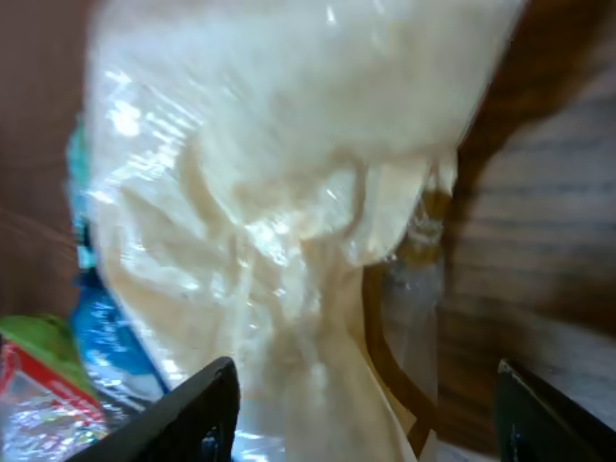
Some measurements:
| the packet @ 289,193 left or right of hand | Left |
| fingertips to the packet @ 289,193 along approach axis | 2.6 cm |
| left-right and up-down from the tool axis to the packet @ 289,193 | 1.8 cm to the left and 3.6 cm up |
